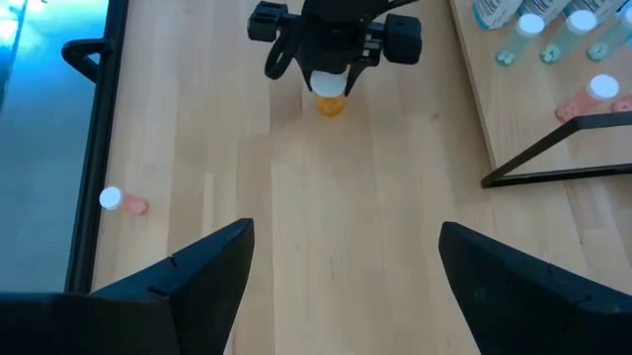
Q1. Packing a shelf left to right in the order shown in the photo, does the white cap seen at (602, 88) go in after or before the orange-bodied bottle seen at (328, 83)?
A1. after

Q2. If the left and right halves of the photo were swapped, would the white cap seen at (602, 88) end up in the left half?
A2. yes

